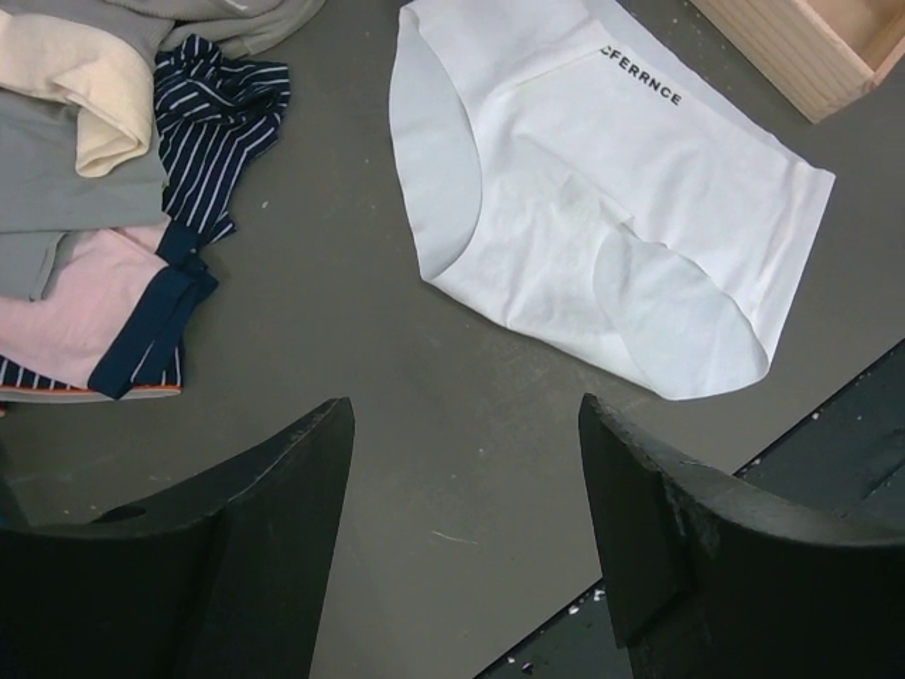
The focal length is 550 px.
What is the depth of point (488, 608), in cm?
30.7
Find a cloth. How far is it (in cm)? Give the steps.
Location: (632, 232)
Endpoints: (391, 96), (800, 277)
Apparent span = sqrt((800 - 391)^2 + (277 - 96)^2) = 447 px
True span ≈ 29.1 cm
Depth = focal length * true span / apparent span = 550 * 29.1 / 447 = 35.8 cm
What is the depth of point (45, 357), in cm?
25.3
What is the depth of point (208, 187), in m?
0.290
